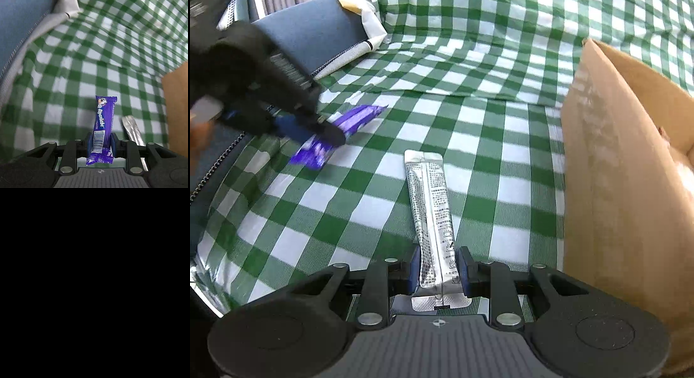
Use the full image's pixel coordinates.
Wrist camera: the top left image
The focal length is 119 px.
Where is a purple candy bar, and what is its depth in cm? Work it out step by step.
Location: (104, 121)
Edges: (99, 162), (103, 96)
Apparent size = sqrt((103 - 99)^2 + (162 - 96)^2) = 66 px
Actual size ≈ 8.6 cm
Distance from the camera = focal length * actual size / apparent size = 119 * 8.6 / 66 = 15.5 cm
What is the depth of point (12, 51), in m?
0.146
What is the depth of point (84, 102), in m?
0.219
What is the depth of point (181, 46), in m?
0.450
